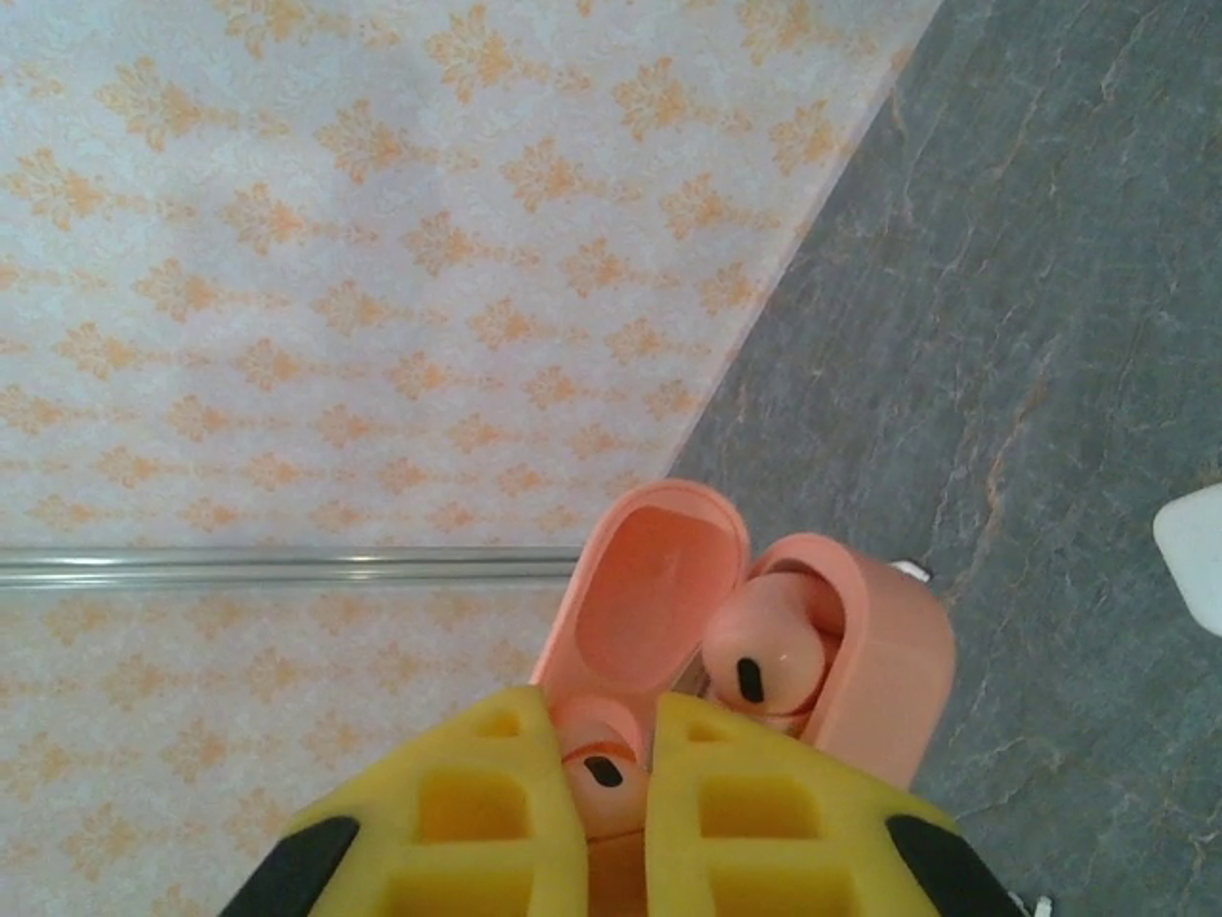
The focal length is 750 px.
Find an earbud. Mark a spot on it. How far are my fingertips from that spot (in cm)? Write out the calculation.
Where the fingertips would meet: pixel (621, 733), depth ~ 9.3 cm
Earbud: pixel (760, 650), depth ~ 8.7 cm
Forward = object depth - fingertip depth = 8.7 - 9.3 = -0.6 cm
Right of the fingertips ~ 1.6 cm
Down from the fingertips ~ -1.2 cm
Distance = sqrt(forward**2 + right**2 + down**2) = sqrt((-0.6)**2 + 1.6**2 + (-1.2)**2) = 2.1 cm
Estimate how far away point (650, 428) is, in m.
0.789
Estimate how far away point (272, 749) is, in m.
0.718
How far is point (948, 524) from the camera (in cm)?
45.7
